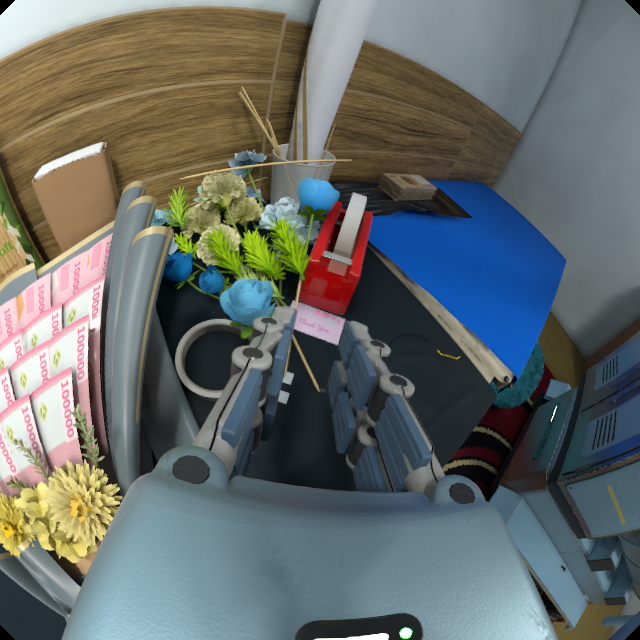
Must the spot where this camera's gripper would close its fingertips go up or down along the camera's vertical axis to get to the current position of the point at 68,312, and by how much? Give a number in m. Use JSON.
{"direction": "up", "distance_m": 0.032}

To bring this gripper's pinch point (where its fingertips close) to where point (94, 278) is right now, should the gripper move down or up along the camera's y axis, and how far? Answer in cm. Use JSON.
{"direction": "up", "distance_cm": 6.5}

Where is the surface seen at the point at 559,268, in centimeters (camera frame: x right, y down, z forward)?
(84.1, -18.1, 65.5)

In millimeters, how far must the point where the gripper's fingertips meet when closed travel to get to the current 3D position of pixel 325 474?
145

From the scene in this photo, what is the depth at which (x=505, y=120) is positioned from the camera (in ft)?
2.12

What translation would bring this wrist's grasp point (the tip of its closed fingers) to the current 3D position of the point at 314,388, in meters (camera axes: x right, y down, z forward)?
(-0.002, 0.047, 0.127)

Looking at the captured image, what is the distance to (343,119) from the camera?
401 millimetres

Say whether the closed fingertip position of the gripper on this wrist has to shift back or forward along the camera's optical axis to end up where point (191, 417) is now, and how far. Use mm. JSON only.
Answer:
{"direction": "forward", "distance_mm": 71}

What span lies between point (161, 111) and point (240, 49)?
0.440 feet

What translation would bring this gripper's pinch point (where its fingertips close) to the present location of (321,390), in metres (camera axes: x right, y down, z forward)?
(0.005, 0.049, 0.127)

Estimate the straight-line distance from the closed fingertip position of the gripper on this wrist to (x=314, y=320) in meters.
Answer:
0.18

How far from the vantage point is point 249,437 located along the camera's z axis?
0.09 metres

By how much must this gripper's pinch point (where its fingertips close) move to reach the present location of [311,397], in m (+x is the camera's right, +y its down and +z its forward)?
(-0.005, 0.055, 0.121)

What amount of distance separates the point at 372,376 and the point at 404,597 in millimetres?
82

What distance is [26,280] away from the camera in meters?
0.17

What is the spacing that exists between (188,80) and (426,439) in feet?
1.39

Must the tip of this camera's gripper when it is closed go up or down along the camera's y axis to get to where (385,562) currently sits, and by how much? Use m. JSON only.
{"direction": "down", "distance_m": 0.016}

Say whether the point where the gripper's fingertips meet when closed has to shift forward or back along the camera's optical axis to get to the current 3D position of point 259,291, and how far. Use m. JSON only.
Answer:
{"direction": "forward", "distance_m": 0.124}

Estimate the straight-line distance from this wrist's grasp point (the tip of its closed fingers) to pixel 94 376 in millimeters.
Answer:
181

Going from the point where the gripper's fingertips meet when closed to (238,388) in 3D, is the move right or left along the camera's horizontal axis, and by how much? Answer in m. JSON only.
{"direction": "left", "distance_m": 0.020}
